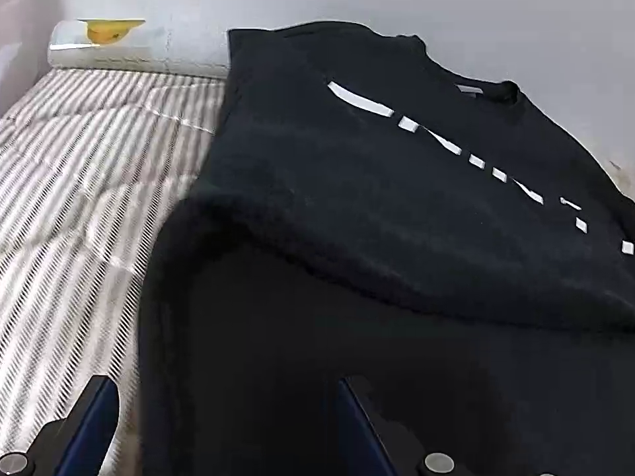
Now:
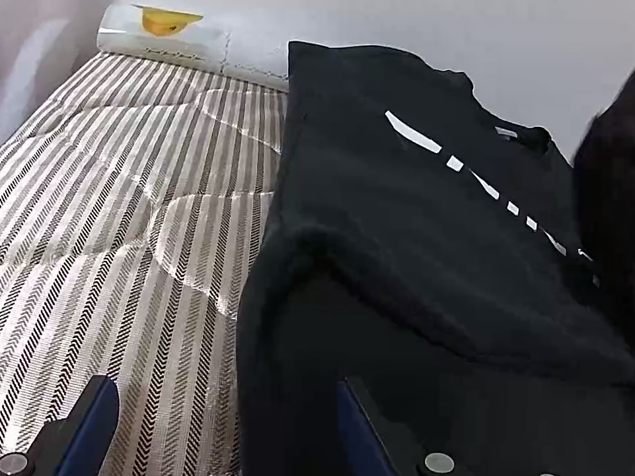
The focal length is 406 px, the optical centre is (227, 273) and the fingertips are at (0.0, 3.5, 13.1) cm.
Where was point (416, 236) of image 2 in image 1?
[355, 195]
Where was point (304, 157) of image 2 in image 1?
[232, 133]
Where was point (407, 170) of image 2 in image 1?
[353, 135]
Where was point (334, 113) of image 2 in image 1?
[270, 89]
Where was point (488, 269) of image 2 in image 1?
[443, 221]
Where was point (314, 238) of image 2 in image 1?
[219, 203]
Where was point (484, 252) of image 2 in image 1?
[440, 205]
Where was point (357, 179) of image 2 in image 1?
[291, 149]
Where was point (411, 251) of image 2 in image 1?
[348, 210]
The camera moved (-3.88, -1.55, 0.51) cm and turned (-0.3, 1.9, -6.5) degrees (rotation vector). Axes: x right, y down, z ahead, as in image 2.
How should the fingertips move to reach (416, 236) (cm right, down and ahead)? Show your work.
Match in image 1: (355, 195)
Lens distortion: too large to triangulate
Estimated depth ≈ 21.4 cm
Right of the camera ≈ 10.8 cm
Down from the camera ≈ -2.2 cm
Offset = (right, down, depth) - fingertips = (10.8, -2.2, 21.4) - (0.0, 3.5, 13.1) = (10.8, -5.7, 8.3) cm
Would the fingertips close on that exact spot? no
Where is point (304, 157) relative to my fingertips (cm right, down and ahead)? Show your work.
Match in image 1: (232, 133)
Lens distortion: small
Without the rotation = (232, 133) rotated by (0.3, -1.9, 6.5) degrees = (235, 131)
Disparity in x = 235 - 304 = -69 px
Pixels from centre = 235 - 227 = 8 px
Depth = (focal length · move right - pixels from centre · move ahead) / disparity = (406 · (-3.88) - 8 · 0.51) / (-69) = (-1575.28 - 4.08) / (-69) = -1579.36 / (-69) = 22.9 cm
Right of the camera ≈ 4.5 cm
Down from the camera ≈ -6.9 cm
Offset = (right, down, depth) - fingertips = (4.5, -6.9, 22.9) - (0.0, 3.5, 13.1) = (4.5, -10.4, 9.8) cm
Would the fingertips close on that exact spot? no
